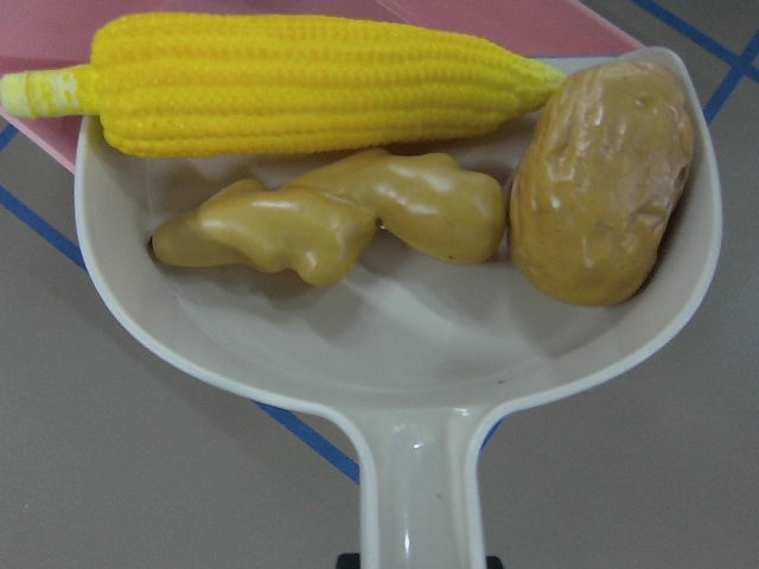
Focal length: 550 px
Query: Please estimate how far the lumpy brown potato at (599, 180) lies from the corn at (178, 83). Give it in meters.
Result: The actual distance between the lumpy brown potato at (599, 180) and the corn at (178, 83) is close to 0.131m.
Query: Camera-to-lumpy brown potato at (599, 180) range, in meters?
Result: Looking through the camera, the lumpy brown potato at (599, 180) is about 0.167m away.
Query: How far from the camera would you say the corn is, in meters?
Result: The corn sits 0.168m from the camera.
